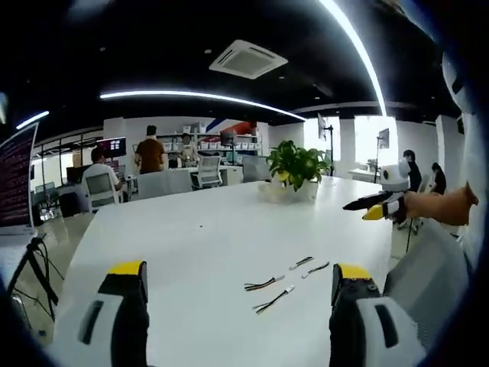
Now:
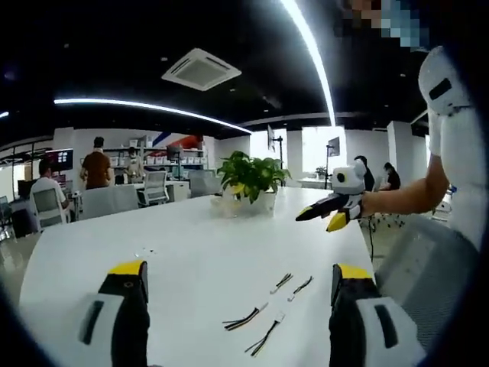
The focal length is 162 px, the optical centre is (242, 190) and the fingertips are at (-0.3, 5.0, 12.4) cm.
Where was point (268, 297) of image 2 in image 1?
[285, 272]
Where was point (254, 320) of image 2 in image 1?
[268, 287]
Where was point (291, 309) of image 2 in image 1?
[302, 284]
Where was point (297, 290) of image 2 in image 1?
[312, 271]
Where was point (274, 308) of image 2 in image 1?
[288, 281]
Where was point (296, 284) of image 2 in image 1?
[314, 265]
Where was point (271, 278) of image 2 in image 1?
[293, 257]
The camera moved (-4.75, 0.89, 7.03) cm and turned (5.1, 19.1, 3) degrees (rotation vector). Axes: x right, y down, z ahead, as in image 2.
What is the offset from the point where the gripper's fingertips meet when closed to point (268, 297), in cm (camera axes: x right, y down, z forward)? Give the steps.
Same point in image 1: (285, 272)
Lens distortion: too large to triangulate
Depth by eye: about 25.6 cm
Right of the camera: about 4.9 cm
Down from the camera: about 20.5 cm
Offset = (right, down, depth) - fingertips = (4.9, 20.5, 25.6) - (-0.3, 5.0, 12.4) = (5.2, 15.5, 13.2) cm
Would closing now pinch that exact spot? no
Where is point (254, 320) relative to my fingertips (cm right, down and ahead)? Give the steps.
Same point in image 1: (268, 287)
Lens distortion: too large to triangulate
Depth by eye: about 20.0 cm
Right of the camera: about 1.9 cm
Down from the camera: about 21.3 cm
Offset = (right, down, depth) - fingertips = (1.9, 21.3, 20.0) - (-0.3, 5.0, 12.4) = (2.2, 16.3, 7.6) cm
Would closing now pinch that exact spot? no
